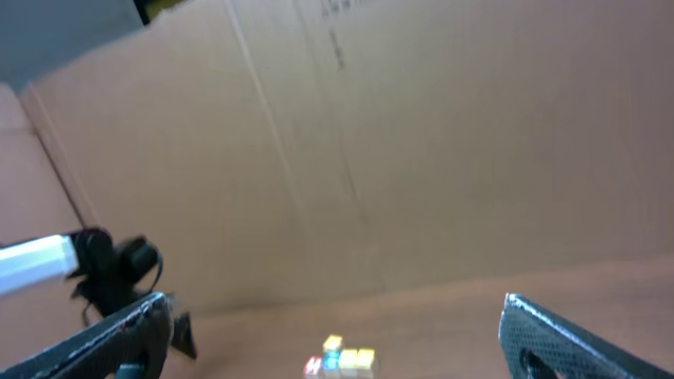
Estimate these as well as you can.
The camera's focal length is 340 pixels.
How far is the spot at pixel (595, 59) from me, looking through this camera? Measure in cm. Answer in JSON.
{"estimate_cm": 56.9}
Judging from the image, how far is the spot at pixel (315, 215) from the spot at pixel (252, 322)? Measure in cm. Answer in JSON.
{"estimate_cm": 33.6}
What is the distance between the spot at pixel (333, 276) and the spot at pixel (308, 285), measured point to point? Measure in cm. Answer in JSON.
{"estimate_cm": 7.7}
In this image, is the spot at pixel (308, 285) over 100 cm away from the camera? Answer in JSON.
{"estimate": false}
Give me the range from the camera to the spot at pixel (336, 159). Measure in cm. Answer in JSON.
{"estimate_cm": 74.3}
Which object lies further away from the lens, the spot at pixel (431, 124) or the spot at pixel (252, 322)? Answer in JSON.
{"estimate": "spot at pixel (252, 322)"}
